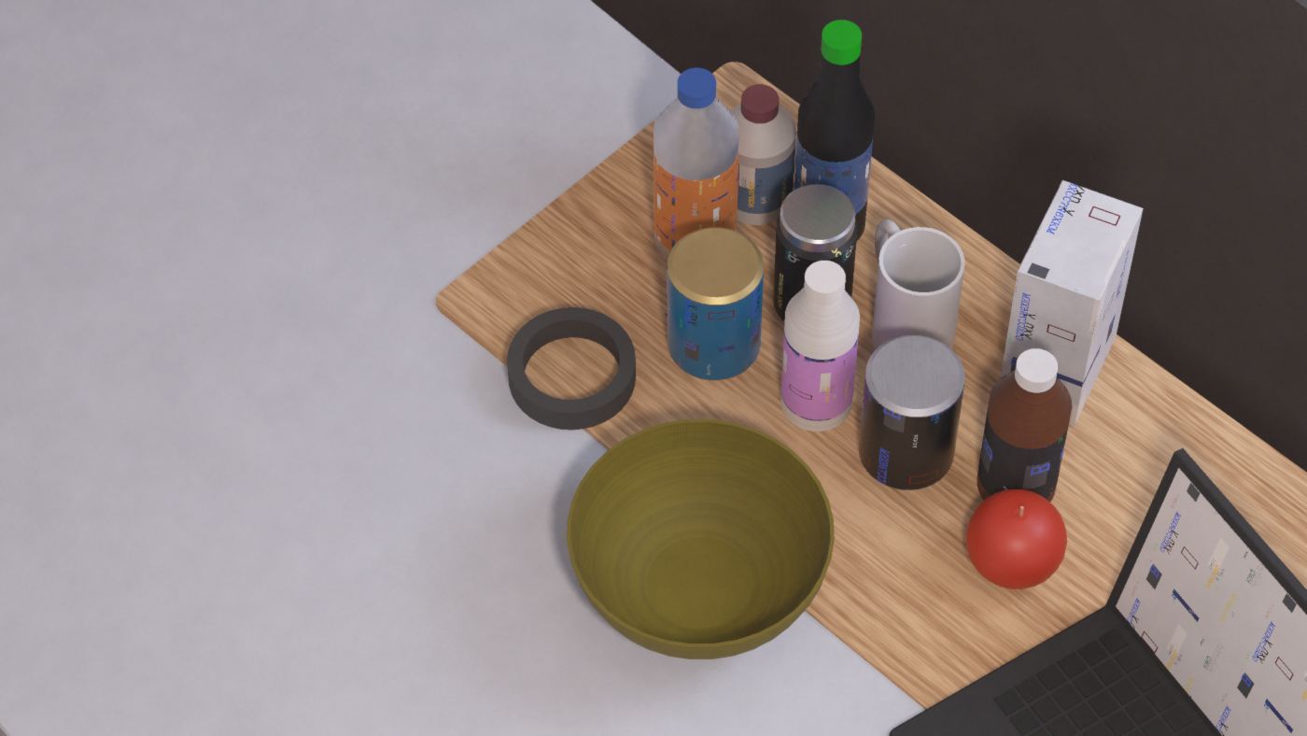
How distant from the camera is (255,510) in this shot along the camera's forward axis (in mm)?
2256

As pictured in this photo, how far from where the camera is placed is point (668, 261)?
2253mm

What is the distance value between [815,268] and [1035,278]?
162 mm

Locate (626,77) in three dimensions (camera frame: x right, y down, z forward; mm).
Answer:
(-23, -247, 2501)

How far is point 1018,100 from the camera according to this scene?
2788mm

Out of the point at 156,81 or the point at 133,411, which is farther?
the point at 156,81

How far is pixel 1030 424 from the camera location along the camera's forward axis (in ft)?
7.058

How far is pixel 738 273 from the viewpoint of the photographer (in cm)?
224.3

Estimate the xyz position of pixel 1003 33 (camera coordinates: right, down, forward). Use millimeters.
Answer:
(326, -312, 2741)

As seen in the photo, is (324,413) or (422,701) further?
(324,413)

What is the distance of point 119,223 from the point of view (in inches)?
95.08

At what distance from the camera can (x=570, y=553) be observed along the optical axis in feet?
7.016

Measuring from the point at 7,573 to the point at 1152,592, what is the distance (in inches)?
33.68

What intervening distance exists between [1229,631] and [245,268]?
33.33 inches

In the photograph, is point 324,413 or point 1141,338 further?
point 1141,338

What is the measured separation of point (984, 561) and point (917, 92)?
856mm

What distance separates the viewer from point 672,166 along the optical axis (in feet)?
7.491
